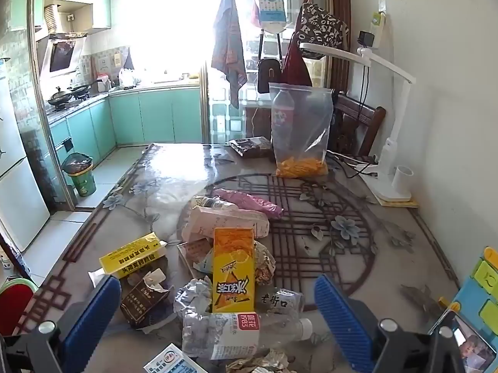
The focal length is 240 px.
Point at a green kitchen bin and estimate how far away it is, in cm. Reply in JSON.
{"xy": [79, 164], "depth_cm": 183.6}
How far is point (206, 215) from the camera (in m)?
0.406
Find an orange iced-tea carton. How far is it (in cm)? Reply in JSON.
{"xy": [233, 255], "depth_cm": 32.6}
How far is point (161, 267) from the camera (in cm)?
40.4
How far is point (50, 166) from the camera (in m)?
1.591
